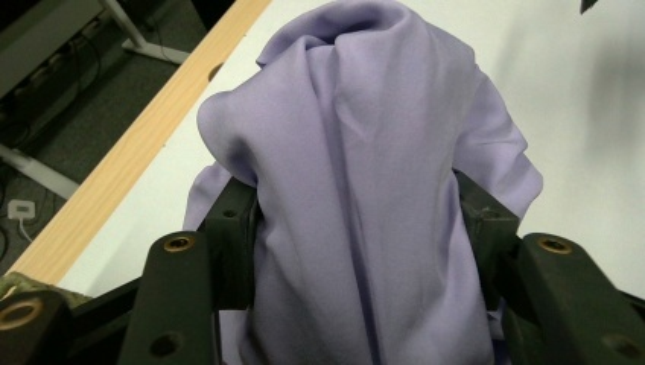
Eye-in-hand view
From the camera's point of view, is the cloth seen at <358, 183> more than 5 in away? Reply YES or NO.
NO
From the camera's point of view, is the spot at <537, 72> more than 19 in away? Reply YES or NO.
NO
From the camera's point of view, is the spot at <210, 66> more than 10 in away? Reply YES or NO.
YES
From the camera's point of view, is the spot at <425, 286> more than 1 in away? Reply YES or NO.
YES
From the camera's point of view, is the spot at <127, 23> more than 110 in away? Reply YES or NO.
NO
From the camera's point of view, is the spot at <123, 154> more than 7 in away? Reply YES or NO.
YES
